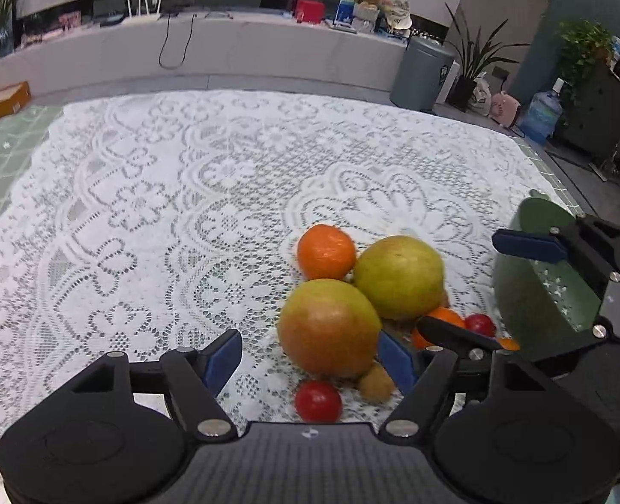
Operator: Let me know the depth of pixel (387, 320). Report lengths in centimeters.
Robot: It's roughly 24.6 centimeters from the lens.
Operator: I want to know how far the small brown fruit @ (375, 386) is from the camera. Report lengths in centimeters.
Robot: About 19.6 centimeters from the camera.
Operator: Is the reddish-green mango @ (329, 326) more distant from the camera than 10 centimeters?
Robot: yes
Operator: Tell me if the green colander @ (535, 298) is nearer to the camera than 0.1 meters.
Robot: no
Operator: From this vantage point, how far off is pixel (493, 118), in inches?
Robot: Somewhere near 74.6 inches.
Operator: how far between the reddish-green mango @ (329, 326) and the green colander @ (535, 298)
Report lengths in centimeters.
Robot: The distance is about 16.9 centimeters.
